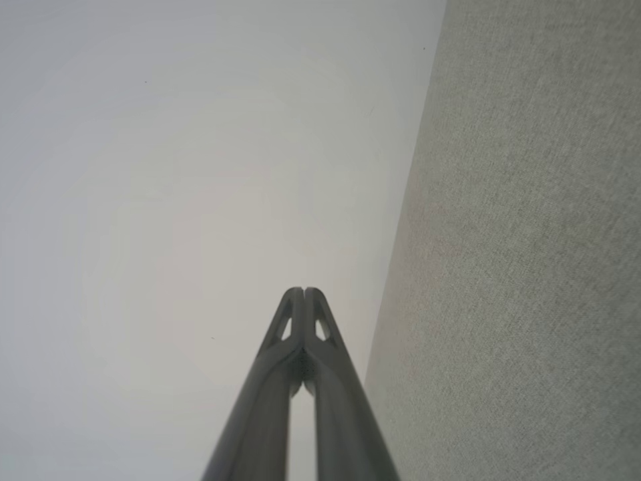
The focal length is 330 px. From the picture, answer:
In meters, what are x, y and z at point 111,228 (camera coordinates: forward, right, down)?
(0.525, -0.345, -0.020)

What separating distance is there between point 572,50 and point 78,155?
57.8 cm

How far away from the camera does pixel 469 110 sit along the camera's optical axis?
0.244 m

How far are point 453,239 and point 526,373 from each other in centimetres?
10.6

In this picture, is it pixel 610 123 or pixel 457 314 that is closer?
pixel 610 123

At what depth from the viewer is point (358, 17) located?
0.462 metres

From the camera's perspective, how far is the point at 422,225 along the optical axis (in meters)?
0.325

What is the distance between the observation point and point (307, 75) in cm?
48.9

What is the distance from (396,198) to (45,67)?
557 mm

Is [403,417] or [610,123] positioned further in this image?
[403,417]

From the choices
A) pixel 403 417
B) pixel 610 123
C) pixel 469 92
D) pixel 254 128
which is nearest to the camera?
pixel 610 123

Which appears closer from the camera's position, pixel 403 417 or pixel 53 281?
pixel 403 417

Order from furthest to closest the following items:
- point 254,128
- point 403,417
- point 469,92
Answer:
point 254,128 → point 403,417 → point 469,92

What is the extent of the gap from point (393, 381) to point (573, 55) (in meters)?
0.355

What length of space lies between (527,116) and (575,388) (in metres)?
0.136

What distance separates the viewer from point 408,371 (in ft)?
1.153

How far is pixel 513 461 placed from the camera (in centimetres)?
18.8

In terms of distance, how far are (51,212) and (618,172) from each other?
2.163 ft

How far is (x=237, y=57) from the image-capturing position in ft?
1.520

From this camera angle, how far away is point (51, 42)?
1.332 feet

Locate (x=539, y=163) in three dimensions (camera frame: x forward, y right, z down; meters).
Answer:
(0.173, 0.111, -0.039)

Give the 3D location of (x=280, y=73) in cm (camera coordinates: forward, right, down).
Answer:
(48.2, -5.8, -24.4)

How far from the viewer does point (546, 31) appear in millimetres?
170
